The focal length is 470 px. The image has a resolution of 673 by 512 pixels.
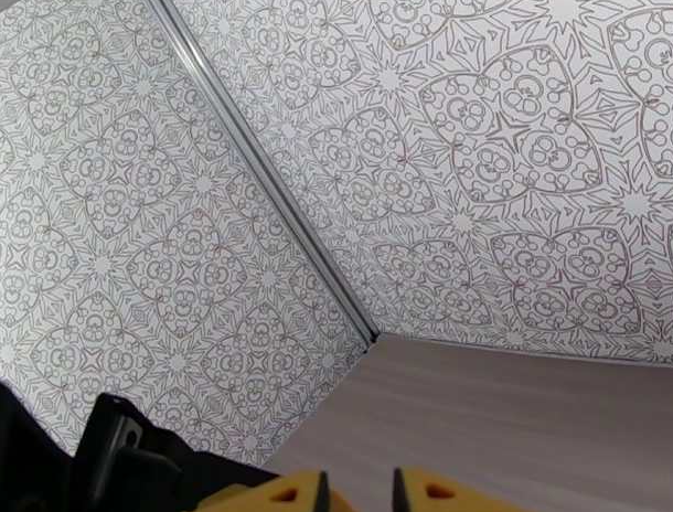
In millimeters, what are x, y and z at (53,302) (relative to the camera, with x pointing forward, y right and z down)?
(628, -453, 74)

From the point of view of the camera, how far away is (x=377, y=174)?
0.655 metres

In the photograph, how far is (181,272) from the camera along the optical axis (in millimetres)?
757

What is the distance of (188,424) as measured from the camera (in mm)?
749

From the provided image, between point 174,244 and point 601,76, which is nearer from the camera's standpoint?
point 601,76

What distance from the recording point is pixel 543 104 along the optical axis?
0.413 metres

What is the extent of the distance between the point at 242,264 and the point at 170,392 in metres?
0.262

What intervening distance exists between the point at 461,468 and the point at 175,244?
56.1cm

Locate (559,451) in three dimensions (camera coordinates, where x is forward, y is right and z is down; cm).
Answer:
(44.8, 25.2, 22.5)

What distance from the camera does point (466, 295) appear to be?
67.9 centimetres

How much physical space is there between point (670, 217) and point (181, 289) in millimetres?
716

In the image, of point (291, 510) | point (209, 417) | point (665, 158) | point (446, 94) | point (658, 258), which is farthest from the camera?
point (209, 417)

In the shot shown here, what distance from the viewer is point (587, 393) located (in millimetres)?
491

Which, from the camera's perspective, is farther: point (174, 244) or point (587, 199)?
point (174, 244)

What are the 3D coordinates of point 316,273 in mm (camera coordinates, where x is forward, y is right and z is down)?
(899, -40, 33)

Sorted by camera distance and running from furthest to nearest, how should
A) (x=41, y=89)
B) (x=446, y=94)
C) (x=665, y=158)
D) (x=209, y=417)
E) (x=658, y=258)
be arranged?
1. (x=209, y=417)
2. (x=41, y=89)
3. (x=446, y=94)
4. (x=658, y=258)
5. (x=665, y=158)

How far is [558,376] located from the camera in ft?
1.789

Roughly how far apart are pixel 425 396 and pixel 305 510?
2.106 feet

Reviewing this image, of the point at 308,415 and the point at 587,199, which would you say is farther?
the point at 308,415

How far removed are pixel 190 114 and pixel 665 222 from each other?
2.413 feet

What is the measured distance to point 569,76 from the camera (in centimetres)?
37.3

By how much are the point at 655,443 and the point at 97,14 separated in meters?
1.025

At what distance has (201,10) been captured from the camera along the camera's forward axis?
66.9cm
